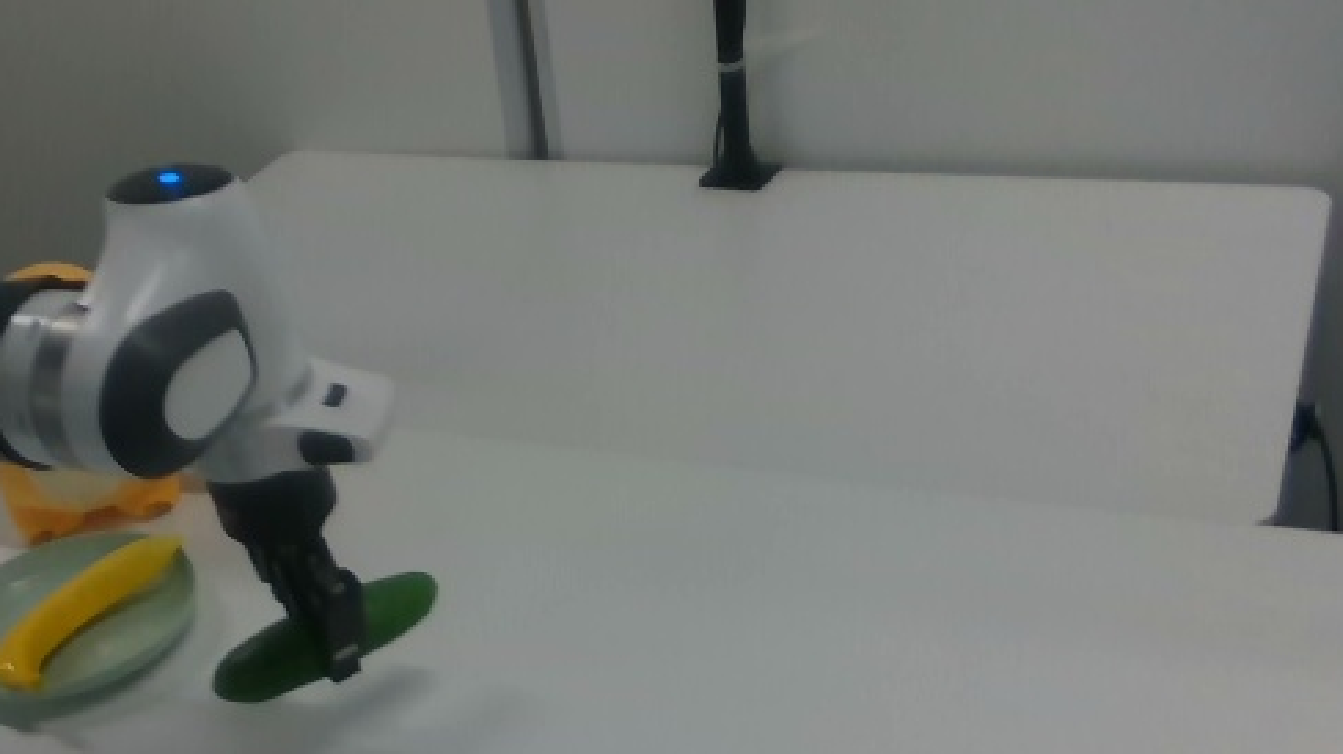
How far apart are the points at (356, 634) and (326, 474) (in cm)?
10.5
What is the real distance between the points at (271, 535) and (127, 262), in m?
0.206
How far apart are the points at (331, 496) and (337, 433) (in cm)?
8.2
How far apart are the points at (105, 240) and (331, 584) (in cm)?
25.3
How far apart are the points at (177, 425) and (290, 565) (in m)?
0.194
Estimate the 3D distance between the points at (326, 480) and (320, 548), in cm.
4.3
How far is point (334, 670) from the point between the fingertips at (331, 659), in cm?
3.4
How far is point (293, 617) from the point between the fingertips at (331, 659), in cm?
3.8
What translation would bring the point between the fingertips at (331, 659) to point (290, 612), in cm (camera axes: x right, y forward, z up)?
-2.7, -0.6, 3.2
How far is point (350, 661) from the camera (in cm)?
107.6
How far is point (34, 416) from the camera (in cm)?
85.7
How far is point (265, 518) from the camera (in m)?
0.995
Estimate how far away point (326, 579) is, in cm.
101.5
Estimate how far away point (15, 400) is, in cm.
85.9
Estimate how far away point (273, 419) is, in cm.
94.8
